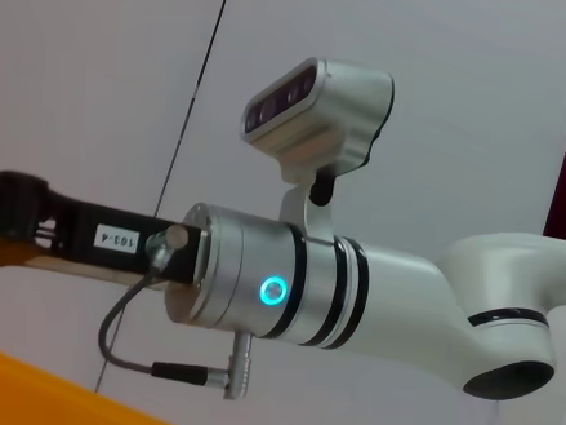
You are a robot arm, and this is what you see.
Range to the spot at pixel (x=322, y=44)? approx. 85.9 cm
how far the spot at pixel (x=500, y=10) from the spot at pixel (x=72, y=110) approx. 44.6 cm
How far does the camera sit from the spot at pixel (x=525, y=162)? approx. 79.2 cm
